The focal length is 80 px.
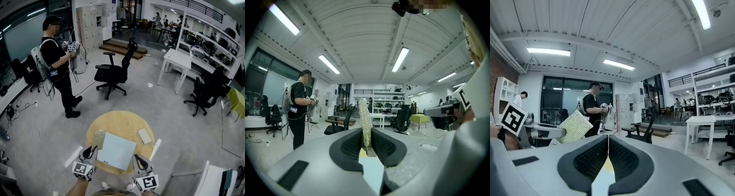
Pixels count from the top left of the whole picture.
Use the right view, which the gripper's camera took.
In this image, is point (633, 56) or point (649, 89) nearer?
point (633, 56)

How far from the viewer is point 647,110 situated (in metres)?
5.667

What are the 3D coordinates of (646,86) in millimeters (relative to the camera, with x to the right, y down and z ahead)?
(2632, -896, 5825)

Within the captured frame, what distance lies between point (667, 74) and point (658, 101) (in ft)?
7.518

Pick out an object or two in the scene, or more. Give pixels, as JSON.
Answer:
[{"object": "cloth", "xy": [572, 126]}]

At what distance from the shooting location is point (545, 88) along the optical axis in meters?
3.383

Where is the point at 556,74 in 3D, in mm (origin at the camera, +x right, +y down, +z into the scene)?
(-2911, -1239, 3484)

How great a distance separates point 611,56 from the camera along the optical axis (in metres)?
2.916

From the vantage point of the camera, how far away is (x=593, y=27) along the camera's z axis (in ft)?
5.211

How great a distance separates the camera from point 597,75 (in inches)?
170.28

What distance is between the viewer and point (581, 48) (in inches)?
91.48

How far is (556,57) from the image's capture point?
2541 mm

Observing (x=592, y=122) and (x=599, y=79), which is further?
(x=599, y=79)

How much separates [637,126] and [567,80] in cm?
414.8

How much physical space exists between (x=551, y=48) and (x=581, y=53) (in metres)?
1.106

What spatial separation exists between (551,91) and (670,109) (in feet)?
25.775

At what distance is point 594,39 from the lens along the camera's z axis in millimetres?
2010

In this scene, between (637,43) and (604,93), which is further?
(604,93)
